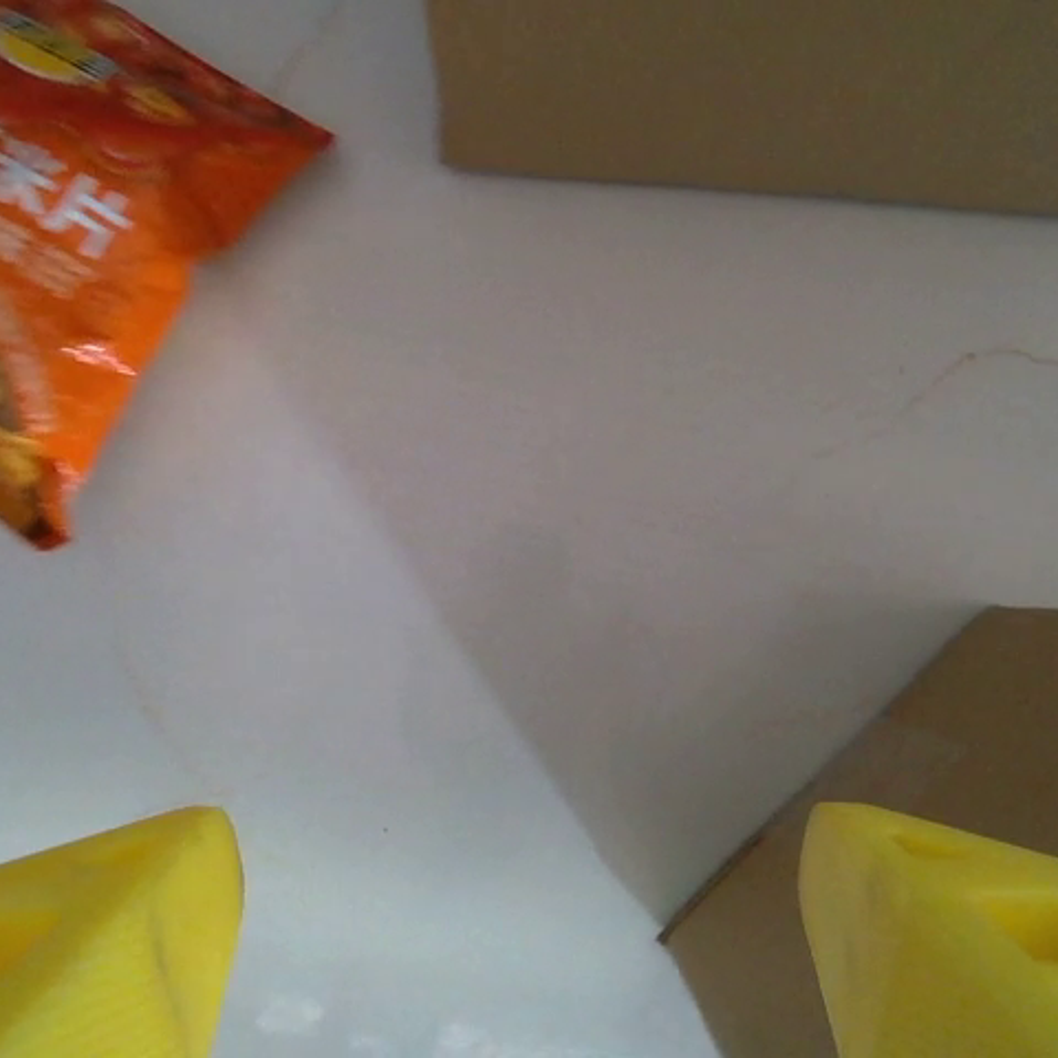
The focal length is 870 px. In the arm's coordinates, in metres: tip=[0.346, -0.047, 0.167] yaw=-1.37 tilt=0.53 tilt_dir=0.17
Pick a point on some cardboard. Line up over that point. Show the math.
Cardboard: at (1054, 728)
Where the gripper would land: (509, 699)
Gap right in the image: about 0.105 m
Gap up in the image: about 0.002 m
Image right, in the arm's axes = (cos(yaw), sin(yaw)) = (cos(-1.37), sin(-1.37)) = (0.199, -0.980)
Image up, in the arm's axes = (-sin(yaw), cos(yaw)) = (0.980, 0.199)
Move = gap right * image right + gap up * image up = 0.105 * (0.199, -0.980) + 0.002 * (0.980, 0.199) = (0.023, -0.103) m
New position = tip + move = (0.346, -0.047) + (0.023, -0.103) = (0.369, -0.150) m
Length of the move = sqrt(0.023^2 + (-0.103)^2) = 0.106 m
Already lined up (within 0.02 m)? 0.106 >= 0.02, so no
